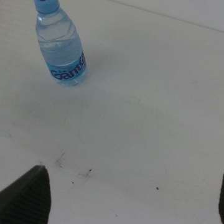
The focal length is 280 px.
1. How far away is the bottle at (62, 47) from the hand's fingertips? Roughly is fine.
34 centimeters
